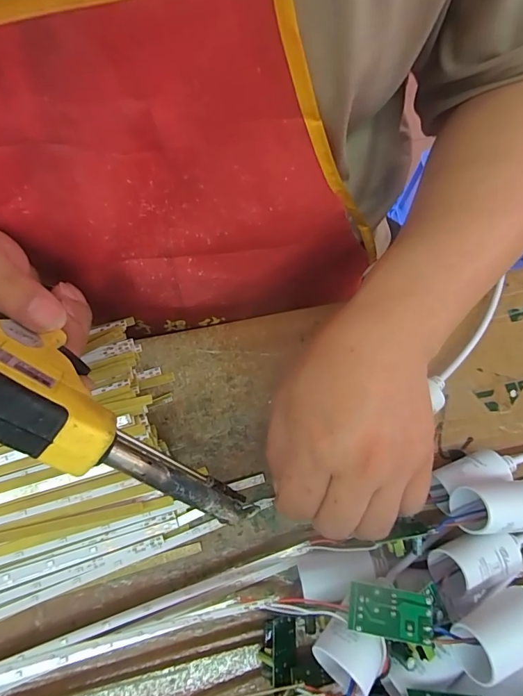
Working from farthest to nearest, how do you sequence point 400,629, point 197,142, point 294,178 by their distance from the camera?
point 294,178, point 197,142, point 400,629

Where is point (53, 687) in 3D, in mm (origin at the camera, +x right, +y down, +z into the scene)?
(-121, 199, 218)

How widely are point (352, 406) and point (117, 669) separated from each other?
0.689ft

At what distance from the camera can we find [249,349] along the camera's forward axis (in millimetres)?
292

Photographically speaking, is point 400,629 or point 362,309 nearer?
point 400,629

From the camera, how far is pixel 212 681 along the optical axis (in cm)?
21.8

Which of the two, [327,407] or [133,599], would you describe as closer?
[327,407]

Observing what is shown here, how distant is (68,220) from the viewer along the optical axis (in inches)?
9.58

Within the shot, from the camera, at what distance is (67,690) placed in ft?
0.712

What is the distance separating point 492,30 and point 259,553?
1.073 feet

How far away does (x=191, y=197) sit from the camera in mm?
240

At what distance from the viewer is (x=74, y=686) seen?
217mm

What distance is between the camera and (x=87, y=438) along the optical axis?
170 millimetres

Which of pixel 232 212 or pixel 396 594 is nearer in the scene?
pixel 396 594

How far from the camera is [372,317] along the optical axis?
216 millimetres

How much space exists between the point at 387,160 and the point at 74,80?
26.0cm

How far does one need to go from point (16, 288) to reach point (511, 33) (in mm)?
288

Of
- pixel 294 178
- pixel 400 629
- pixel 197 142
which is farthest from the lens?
pixel 294 178

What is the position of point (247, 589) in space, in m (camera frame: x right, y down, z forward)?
(-0.008, 0.151, 0.236)

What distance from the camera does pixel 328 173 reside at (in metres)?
0.243

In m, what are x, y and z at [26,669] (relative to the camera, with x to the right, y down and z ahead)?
(-0.131, 0.180, 0.209)

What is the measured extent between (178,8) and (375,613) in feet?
0.893

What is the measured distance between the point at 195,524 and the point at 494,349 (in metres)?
0.244
